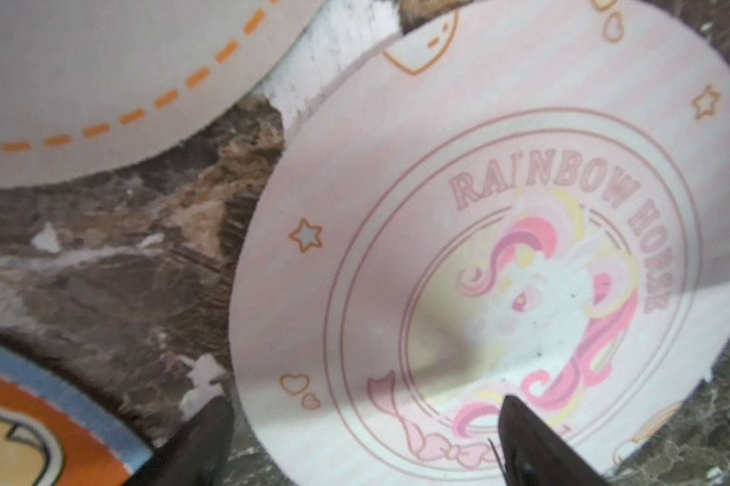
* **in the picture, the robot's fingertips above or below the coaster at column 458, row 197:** Below.
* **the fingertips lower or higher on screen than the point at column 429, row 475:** Higher.
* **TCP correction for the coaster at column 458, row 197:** Right by 0.025 m and up by 0.058 m.
